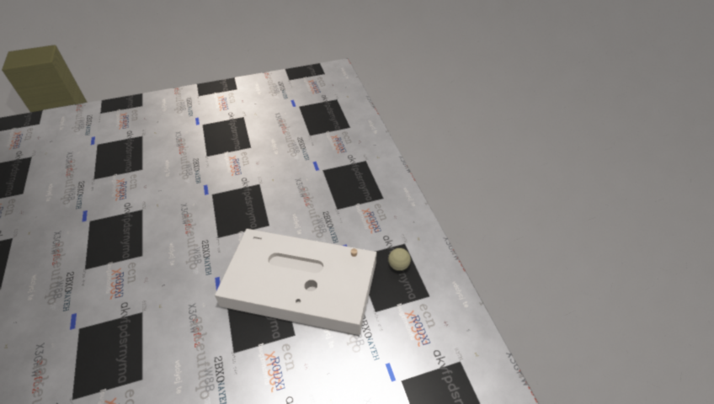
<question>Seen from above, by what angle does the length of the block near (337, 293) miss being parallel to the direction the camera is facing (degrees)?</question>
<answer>78</answer>
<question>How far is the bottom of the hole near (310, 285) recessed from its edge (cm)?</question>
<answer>1.9</answer>
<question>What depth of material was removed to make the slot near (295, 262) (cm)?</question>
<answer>0.9</answer>
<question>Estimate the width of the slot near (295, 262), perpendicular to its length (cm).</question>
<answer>2.2</answer>
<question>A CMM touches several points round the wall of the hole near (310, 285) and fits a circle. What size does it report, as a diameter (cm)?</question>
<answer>1.8</answer>
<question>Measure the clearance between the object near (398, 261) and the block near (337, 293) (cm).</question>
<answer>1.8</answer>
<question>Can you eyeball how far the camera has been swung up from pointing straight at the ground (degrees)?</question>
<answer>41</answer>
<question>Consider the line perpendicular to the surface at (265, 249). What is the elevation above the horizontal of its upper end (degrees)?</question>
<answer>90</answer>
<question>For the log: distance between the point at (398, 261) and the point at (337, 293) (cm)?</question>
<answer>10.1</answer>
